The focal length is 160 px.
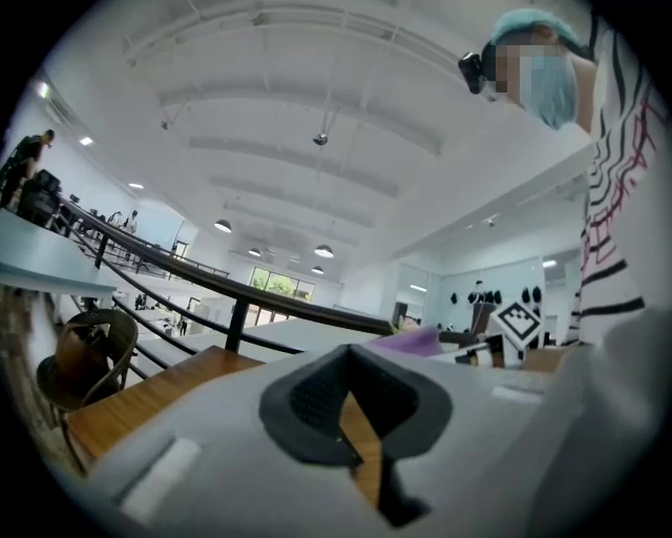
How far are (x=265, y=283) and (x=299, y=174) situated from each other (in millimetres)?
3943

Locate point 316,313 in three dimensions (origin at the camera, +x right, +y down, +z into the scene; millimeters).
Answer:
(-115, 222, 761)

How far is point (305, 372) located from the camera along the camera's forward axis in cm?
6.6

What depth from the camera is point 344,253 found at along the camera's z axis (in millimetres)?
6036

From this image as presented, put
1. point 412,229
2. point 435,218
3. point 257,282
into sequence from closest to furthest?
point 435,218 → point 412,229 → point 257,282

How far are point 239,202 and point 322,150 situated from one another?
11.715ft

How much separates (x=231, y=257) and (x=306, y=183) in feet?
13.09

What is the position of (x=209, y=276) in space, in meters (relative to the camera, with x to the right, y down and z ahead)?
(-0.652, 0.040, 0.663)

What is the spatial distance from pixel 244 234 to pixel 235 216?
818 millimetres

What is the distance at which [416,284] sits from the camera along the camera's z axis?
4.38m

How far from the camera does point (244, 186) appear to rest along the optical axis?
4.17 m

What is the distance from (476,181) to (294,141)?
3484 mm

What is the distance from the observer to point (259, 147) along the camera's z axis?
3.05m

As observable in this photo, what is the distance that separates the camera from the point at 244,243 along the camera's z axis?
5726 mm

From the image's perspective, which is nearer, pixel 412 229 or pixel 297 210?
pixel 412 229

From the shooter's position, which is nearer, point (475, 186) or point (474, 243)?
point (475, 186)

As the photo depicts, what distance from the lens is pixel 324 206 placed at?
458.8cm

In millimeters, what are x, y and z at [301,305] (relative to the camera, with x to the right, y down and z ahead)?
(-188, 180, 760)

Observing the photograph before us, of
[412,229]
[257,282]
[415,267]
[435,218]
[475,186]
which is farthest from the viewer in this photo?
[257,282]

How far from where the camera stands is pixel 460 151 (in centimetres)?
183.6

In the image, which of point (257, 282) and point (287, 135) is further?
point (257, 282)

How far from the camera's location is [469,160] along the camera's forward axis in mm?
1662

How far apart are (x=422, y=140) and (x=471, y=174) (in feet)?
3.88
